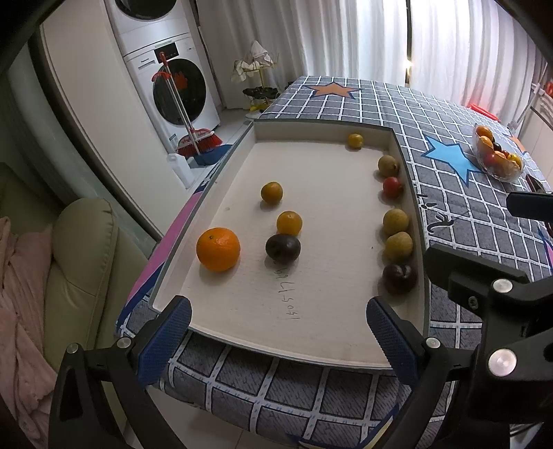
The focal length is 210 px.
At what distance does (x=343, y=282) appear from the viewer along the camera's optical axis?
0.167 m

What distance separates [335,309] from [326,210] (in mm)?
101

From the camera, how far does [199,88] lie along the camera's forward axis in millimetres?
1174

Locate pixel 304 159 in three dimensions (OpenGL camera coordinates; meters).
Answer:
(0.034, 0.101, -0.267)

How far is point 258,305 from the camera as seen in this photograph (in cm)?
16.6

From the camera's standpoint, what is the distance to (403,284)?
0.459 feet

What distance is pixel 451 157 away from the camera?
0.244m

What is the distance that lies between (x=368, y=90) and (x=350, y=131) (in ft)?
0.991

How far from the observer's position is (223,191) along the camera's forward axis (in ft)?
0.788

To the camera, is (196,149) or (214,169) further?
(196,149)

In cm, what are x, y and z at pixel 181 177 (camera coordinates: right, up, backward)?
(-54.7, 33.3, -108.4)

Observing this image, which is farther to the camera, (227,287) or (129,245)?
(129,245)

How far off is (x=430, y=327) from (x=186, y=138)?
137.5cm

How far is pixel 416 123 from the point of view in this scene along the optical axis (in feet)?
1.017

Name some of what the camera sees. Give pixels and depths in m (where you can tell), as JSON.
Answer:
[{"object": "beige sofa", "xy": [69, 263]}, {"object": "white tray", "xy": [321, 349], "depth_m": 0.140}, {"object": "dark plum", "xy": [282, 247], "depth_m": 0.169}, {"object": "washing machine", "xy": [180, 90]}, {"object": "red broom", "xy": [197, 138], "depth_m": 1.104}]

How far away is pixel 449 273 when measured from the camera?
63 millimetres

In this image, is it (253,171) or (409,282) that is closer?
(409,282)

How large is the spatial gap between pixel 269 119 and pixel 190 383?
33.6 centimetres
